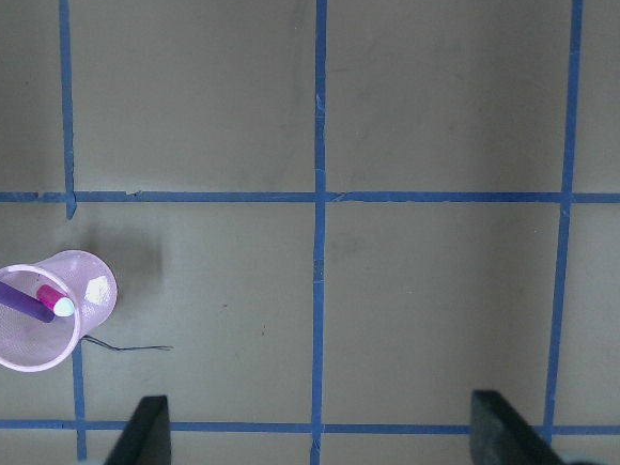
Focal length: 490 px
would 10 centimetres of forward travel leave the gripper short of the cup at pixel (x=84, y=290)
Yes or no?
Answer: Yes.
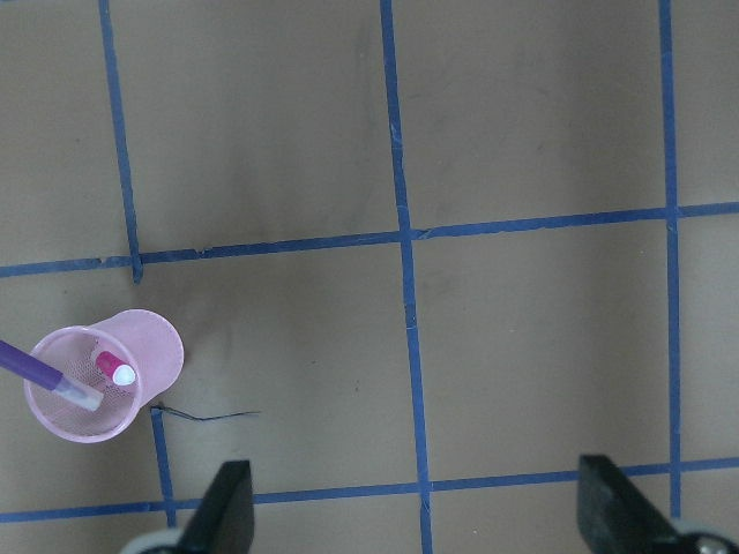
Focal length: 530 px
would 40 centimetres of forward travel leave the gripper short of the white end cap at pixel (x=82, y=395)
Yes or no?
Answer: No.
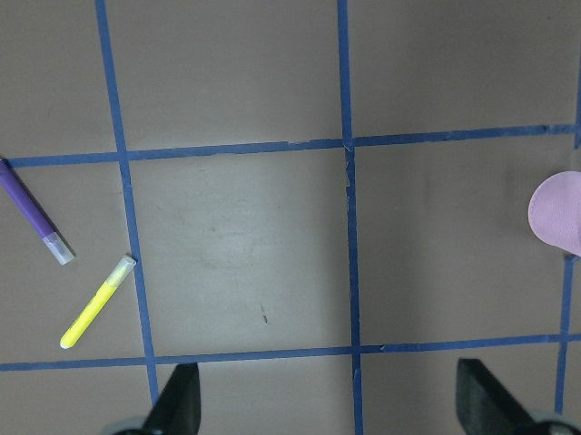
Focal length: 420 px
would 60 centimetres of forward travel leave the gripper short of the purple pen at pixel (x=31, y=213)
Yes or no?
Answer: No.
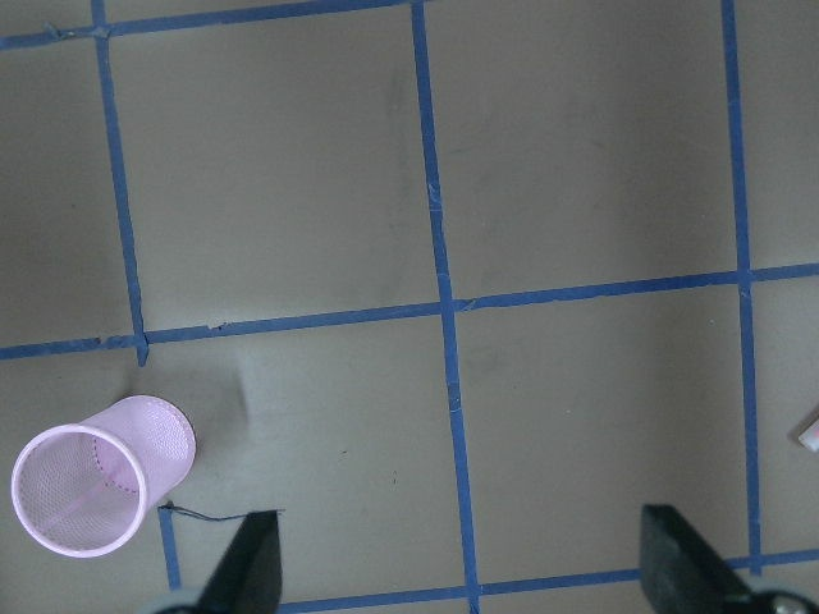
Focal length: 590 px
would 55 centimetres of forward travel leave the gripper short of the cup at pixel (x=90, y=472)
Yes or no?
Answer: No.
